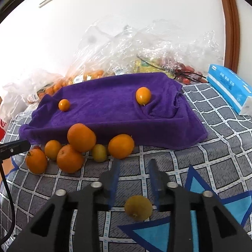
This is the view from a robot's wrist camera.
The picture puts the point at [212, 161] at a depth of 119 millimeters.
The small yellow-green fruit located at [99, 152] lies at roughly 155 millimeters from the camera.
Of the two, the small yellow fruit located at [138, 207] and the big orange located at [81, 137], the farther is the big orange.
